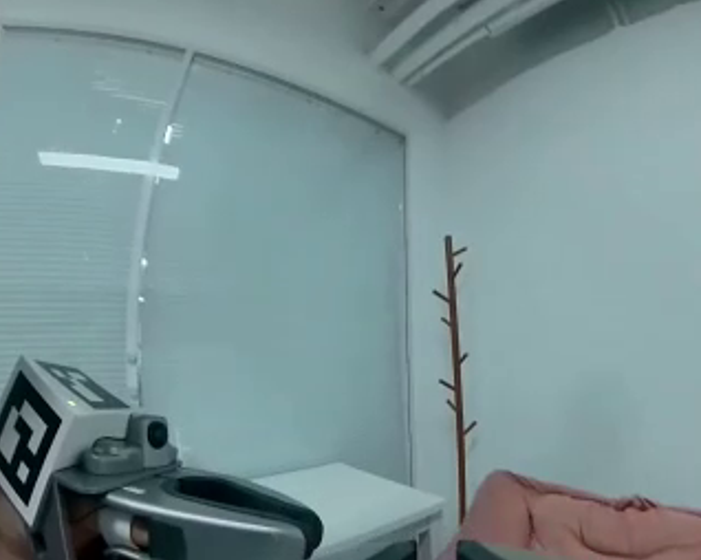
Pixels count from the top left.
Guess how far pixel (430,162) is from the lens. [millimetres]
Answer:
That's 1835 mm.
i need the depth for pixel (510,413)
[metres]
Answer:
Looks like 1.204 m.
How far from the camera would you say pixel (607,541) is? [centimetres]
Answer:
32.0 cm.
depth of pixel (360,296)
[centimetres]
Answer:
143.5 cm.
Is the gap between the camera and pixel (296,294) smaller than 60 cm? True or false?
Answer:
False.
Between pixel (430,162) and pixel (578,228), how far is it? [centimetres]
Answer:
They're about 92.1 cm apart.
